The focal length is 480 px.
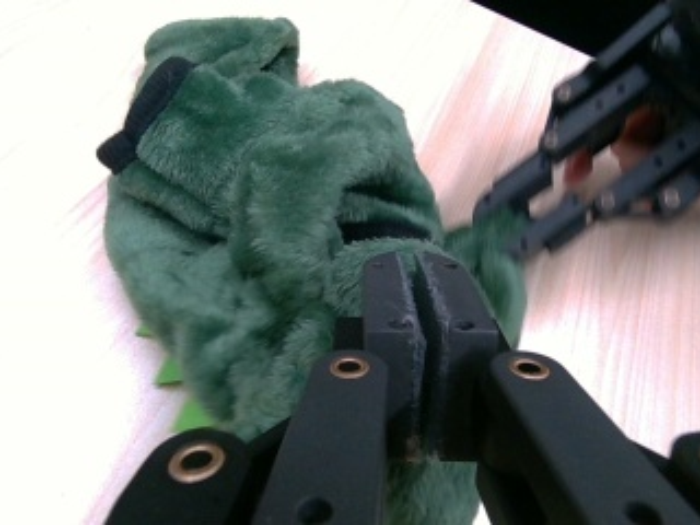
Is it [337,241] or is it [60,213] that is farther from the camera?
[60,213]

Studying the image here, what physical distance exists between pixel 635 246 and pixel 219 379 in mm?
237

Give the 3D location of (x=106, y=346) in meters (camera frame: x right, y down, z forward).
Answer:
(-0.092, 0.032, 0.182)

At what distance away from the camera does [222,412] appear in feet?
0.53

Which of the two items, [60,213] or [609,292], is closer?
[60,213]

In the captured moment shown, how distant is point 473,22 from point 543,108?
9.3 cm

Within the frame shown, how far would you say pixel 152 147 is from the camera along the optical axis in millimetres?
177

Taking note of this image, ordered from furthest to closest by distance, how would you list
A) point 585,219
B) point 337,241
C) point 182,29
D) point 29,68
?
point 29,68, point 182,29, point 585,219, point 337,241

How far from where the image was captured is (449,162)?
0.27m

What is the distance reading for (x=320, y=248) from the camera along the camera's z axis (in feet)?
0.52

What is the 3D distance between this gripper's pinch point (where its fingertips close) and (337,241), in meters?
0.06

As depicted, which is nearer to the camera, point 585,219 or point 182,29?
point 585,219

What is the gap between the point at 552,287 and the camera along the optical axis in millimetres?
238

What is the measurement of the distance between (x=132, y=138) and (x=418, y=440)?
0.501 ft

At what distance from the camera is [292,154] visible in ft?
0.55

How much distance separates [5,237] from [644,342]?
29.3 centimetres

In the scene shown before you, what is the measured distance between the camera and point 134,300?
6.84 inches

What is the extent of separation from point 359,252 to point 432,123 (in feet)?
0.52

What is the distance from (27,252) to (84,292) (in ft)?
0.10

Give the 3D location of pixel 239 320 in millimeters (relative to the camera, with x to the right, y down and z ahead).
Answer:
(-38, 20, 164)

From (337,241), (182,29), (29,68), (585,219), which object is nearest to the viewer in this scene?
(337,241)

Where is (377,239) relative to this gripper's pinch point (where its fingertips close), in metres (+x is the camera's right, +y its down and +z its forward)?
(-0.004, -0.016, 0.057)

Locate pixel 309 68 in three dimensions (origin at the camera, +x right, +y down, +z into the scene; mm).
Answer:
(-24, -118, 291)

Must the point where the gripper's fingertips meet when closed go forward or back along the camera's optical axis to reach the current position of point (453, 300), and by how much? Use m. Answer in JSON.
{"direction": "back", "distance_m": 0.023}

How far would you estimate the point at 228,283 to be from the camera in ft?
0.56

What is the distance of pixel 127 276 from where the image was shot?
175mm

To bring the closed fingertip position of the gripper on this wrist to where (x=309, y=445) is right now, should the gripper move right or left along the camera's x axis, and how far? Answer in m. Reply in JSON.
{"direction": "left", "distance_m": 0.019}
